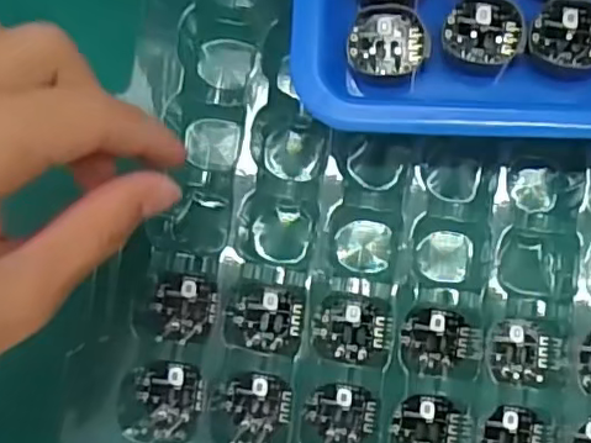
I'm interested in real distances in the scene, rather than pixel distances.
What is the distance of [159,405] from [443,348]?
0.352 ft

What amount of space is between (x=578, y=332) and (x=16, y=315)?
17.3 centimetres

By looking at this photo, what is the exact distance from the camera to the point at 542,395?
0.767ft

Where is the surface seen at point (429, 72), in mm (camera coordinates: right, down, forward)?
(49, -54, 245)

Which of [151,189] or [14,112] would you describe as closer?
[14,112]

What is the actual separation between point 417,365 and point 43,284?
0.449ft

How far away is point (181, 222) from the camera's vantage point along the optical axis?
27.0cm

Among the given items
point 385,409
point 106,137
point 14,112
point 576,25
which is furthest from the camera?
point 385,409

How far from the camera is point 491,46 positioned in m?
0.23

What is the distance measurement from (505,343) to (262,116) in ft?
0.41

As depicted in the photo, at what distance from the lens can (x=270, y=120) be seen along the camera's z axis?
269 mm

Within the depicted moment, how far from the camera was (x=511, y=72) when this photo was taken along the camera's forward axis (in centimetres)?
24.5

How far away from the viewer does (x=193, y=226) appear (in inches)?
10.79

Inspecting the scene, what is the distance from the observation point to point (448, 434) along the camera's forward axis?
250 millimetres

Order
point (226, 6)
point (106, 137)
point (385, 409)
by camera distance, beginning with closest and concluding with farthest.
point (106, 137), point (385, 409), point (226, 6)

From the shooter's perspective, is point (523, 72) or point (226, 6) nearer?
point (523, 72)

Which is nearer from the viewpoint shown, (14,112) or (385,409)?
(14,112)

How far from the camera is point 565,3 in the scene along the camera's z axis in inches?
9.08

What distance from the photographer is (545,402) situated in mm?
233

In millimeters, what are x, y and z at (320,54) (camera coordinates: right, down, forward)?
(8, -55, 230)

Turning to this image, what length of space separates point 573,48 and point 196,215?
0.15 metres

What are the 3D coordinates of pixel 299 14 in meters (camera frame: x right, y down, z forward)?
(0.002, -0.069, 0.230)
